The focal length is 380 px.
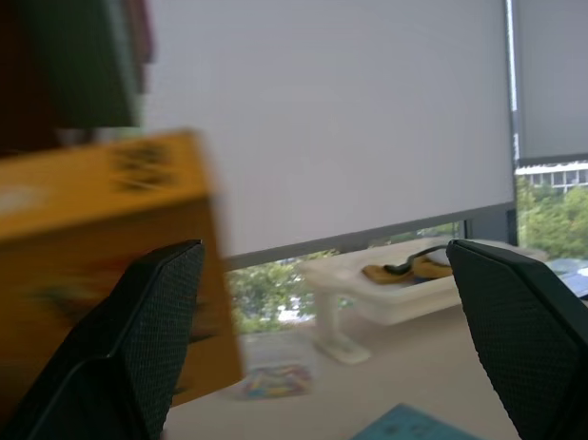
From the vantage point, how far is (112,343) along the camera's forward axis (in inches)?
2.32

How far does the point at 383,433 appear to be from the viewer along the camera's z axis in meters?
0.32

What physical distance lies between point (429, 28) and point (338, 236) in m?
0.52

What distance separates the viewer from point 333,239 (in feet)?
2.71

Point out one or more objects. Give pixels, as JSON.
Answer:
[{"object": "book", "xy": [93, 269]}]

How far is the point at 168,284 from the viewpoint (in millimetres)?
78

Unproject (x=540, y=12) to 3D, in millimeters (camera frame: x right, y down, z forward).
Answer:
(603, -508, 909)

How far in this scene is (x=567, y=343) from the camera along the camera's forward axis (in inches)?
2.38

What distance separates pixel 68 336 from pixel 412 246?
0.75 m

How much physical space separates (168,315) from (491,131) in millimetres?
1058

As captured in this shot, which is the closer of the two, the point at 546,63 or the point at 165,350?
the point at 165,350

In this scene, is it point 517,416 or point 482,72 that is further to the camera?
point 482,72

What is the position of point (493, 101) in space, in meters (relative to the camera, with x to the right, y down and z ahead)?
(0.508, -0.304, 0.950)

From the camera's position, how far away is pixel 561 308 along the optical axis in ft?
0.21

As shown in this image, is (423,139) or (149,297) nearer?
(149,297)

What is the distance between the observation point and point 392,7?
814 mm

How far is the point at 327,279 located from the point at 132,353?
0.52 metres

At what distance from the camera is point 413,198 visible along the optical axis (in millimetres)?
886
